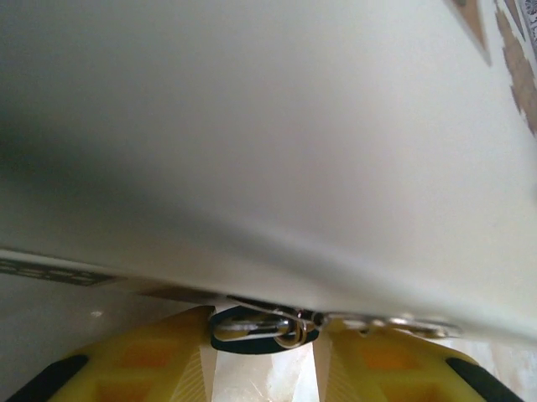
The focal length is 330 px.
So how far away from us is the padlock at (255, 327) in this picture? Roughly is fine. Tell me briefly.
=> Close to 83mm.
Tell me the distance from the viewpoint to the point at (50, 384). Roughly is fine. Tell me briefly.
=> Depth: 56mm.
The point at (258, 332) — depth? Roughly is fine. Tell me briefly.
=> Roughly 83mm from the viewpoint.
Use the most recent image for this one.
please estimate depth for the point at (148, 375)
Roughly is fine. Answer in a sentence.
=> It's roughly 59mm from the lens.
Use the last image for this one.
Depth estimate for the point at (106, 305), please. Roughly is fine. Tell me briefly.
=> 88mm or so.
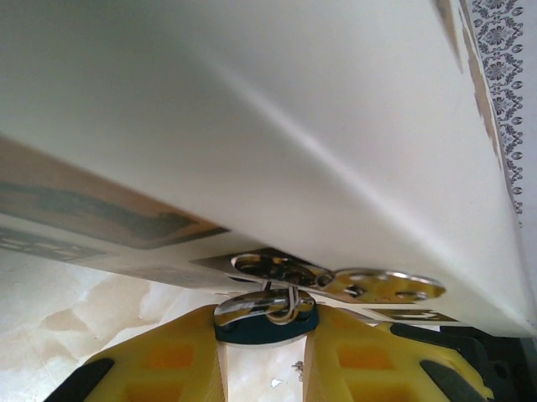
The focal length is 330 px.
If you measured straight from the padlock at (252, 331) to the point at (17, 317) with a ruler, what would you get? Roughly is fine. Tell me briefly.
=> Close to 81mm.
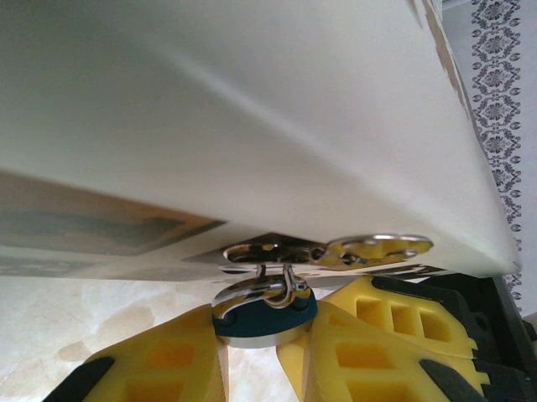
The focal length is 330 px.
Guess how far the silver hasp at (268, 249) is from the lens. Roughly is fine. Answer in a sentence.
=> The silver hasp at (268, 249) sits about 72mm away.
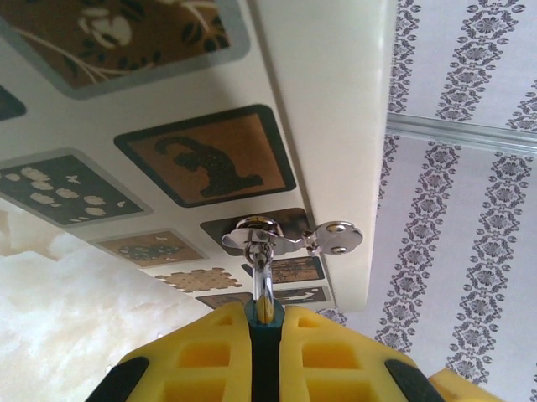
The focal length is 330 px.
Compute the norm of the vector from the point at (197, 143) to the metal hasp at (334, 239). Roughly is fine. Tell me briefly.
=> Around 46mm, point to point.
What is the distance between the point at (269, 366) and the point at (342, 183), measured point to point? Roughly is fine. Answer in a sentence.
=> It's about 42mm.
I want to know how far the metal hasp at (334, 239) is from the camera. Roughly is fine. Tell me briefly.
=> Approximately 89mm.
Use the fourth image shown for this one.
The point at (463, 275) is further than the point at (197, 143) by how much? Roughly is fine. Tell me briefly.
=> Roughly 602mm.
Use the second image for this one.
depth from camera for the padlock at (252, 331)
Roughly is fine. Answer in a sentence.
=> I'd estimate 82mm.
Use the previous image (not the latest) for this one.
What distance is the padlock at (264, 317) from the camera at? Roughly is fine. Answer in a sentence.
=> The depth is 79mm.
